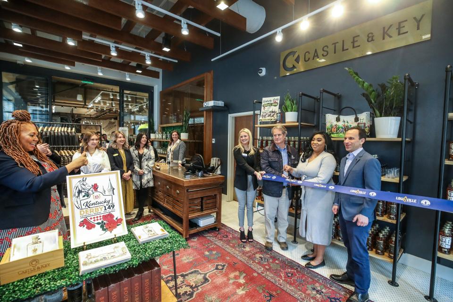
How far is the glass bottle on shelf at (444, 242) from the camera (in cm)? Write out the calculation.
Edges: (445, 227), (443, 254)
True size: about 26.6 cm
Size in the image = sqrt((445 - 443)^2 + (254 - 227)^2) = 27 px
Focal length: about 210 px
Depth = focal length * true size / size in the image = 210 * 26.6 / 27 = 206.9 cm
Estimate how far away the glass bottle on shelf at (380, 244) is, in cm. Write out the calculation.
Edges: (381, 230), (379, 255)
True size: about 27.8 cm
Size in the image = sqrt((381 - 379)^2 + (255 - 230)^2) = 25 px
Depth = focal length * true size / size in the image = 210 * 27.8 / 25 = 233.5 cm
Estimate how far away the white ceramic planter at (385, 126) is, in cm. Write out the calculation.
Edges: (374, 124), (400, 124)
True size: about 28.2 cm
Size in the image = 400 - 374 = 26 px
Depth = focal length * true size / size in the image = 210 * 28.2 / 26 = 227.8 cm
